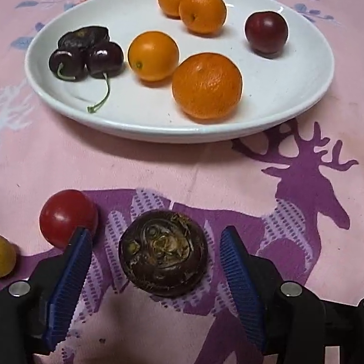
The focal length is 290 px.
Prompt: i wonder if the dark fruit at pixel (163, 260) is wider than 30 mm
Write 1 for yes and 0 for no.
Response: 1

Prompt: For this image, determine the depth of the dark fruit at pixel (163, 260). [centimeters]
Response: 12

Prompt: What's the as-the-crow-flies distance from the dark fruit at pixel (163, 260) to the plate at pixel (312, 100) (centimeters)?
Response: 12

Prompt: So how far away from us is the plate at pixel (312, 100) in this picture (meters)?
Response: 0.15

